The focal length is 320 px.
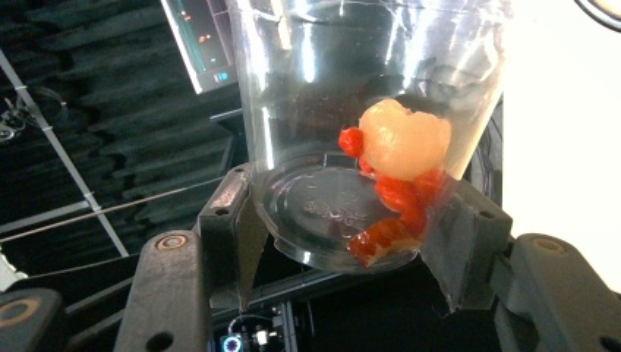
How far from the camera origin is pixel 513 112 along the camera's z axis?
34.3cm

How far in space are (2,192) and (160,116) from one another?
4.168 feet

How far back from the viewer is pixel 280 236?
8.3 cm

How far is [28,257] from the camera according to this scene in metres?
2.365

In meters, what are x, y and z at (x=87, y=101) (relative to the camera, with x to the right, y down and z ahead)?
(-1.335, -0.444, 1.883)

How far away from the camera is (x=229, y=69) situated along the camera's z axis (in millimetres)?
1570

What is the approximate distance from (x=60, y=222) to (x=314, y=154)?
2.835 metres

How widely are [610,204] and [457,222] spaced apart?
286 millimetres

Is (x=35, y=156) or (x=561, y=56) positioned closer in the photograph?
(x=561, y=56)

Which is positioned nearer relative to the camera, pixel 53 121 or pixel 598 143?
pixel 598 143

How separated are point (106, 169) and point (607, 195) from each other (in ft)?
7.911

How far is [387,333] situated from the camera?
1.214 metres

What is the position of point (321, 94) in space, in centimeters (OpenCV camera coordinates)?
(0.2, -1.6, 6.2)

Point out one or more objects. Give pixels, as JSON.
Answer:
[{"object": "clear plastic cup", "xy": [366, 125]}]

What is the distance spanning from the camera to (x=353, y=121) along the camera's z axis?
0.209ft

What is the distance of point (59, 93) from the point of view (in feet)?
6.087

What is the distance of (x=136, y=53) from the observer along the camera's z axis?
177.5cm

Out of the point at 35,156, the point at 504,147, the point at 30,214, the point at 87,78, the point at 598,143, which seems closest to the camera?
the point at 598,143
